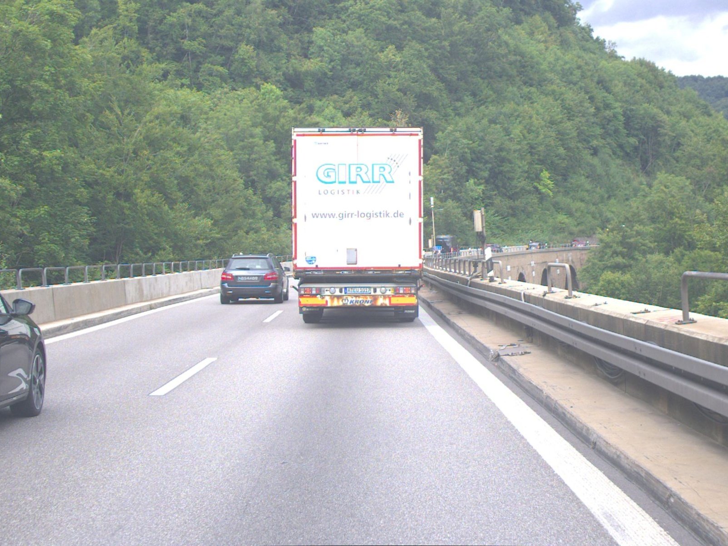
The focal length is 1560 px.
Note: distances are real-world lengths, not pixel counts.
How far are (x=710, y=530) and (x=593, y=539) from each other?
64 cm

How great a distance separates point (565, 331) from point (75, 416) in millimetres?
6571

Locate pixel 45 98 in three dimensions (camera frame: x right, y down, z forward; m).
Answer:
(-12.63, -6.88, 61.97)

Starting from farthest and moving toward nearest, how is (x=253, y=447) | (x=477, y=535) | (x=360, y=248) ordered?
(x=360, y=248) > (x=253, y=447) > (x=477, y=535)

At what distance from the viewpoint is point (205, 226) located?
258 ft

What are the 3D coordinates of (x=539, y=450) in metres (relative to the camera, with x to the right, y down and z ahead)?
(1.38, 1.39, 12.25)

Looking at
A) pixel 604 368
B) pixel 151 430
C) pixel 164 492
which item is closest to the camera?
pixel 164 492

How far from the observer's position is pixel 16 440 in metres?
13.2

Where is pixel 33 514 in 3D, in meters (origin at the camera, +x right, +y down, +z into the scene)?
(-2.06, 1.50, 9.76)

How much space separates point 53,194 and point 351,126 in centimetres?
3743

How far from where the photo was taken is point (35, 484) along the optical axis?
10660 millimetres

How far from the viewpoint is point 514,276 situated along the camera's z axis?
28.1 meters

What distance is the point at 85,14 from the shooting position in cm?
6023

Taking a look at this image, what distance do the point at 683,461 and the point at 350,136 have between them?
777 inches

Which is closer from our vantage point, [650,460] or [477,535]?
[477,535]

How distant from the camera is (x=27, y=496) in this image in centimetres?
1017

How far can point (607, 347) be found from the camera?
1513cm

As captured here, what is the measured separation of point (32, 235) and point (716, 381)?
45.3m

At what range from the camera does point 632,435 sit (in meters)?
11.9

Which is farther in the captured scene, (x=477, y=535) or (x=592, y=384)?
(x=592, y=384)

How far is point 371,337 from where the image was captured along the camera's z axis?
1136 inches

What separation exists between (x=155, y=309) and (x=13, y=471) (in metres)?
29.6

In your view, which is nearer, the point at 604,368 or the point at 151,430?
the point at 151,430
